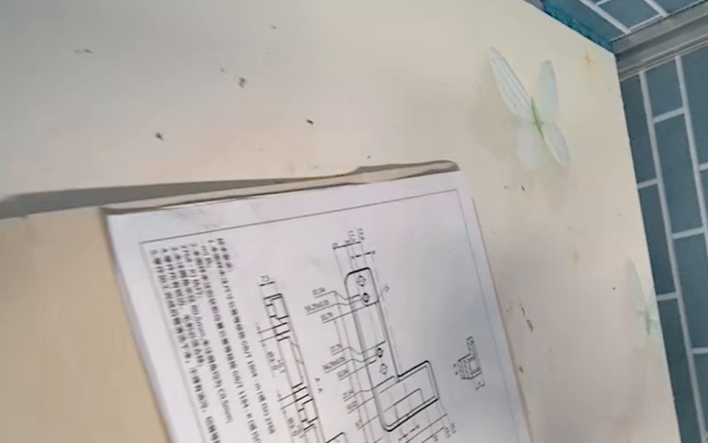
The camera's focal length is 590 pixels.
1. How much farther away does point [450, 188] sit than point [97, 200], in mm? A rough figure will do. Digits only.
142
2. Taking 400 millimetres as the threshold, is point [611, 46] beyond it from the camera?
yes
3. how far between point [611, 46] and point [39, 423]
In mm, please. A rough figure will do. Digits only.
666
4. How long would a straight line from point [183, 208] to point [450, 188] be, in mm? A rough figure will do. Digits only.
171
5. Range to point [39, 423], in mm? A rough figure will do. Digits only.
183
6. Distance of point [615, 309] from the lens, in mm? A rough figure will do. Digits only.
501
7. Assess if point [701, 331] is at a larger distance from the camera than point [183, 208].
yes
